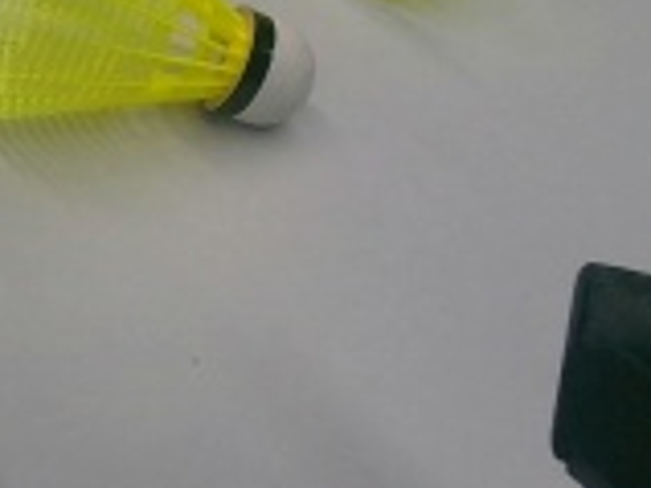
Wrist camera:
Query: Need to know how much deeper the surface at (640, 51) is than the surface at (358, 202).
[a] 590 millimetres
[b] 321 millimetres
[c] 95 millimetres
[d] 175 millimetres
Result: [c]
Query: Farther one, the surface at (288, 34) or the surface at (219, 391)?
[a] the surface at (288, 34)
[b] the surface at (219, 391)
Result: [a]
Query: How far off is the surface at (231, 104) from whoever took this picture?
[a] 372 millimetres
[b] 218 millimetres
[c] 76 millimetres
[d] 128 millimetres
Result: [b]
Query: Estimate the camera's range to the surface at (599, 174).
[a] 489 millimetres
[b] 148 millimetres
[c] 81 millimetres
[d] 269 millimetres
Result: [d]
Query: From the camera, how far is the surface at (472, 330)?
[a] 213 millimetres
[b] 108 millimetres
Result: [a]
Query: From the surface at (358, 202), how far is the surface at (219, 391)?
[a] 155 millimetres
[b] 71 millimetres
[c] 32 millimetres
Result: [b]
